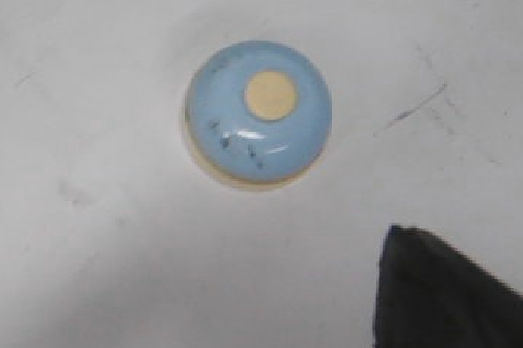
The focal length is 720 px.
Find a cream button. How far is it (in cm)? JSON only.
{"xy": [269, 97], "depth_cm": 26.8}
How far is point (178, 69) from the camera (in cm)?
31.3
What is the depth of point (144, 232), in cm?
29.5
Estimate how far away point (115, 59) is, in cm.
31.2
